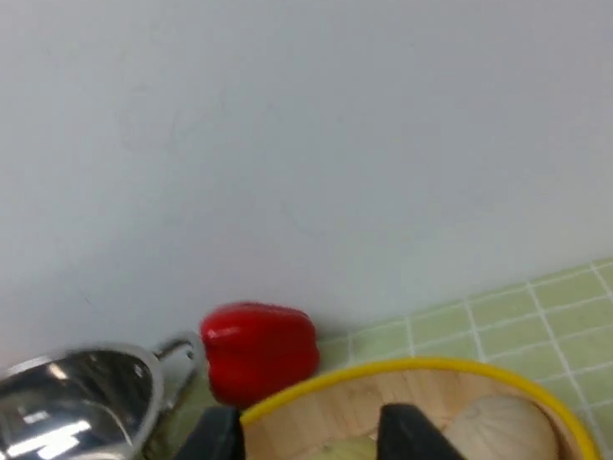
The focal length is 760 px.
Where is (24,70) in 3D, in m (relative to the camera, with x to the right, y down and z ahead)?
(-0.207, -0.118, 0.562)

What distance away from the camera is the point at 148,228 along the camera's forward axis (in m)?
0.604

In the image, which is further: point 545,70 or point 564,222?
point 564,222

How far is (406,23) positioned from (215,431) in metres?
0.471

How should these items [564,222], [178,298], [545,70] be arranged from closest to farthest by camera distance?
[545,70] → [564,222] → [178,298]

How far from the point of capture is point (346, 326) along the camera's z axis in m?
0.626

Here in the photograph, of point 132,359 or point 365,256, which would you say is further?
point 365,256

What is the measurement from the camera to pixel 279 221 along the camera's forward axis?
596 millimetres

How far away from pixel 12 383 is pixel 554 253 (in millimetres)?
440

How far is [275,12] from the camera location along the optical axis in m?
0.537

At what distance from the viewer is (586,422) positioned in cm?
42.5

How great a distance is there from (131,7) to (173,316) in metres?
0.247

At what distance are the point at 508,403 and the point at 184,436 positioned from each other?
0.914 feet

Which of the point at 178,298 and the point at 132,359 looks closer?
the point at 132,359

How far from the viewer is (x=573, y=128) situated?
21.88 inches

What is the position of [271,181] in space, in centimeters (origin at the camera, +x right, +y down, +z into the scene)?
(-2.7, -3.7, 58.4)

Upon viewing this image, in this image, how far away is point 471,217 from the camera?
1.921ft

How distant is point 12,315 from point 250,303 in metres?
0.214

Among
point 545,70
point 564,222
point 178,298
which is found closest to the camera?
point 545,70

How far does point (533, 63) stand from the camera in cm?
54.0

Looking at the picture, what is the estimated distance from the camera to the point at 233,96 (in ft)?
1.844

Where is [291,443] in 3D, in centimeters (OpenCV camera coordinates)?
(-0.9, 13.0, 45.9)

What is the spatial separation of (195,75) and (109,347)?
0.697ft
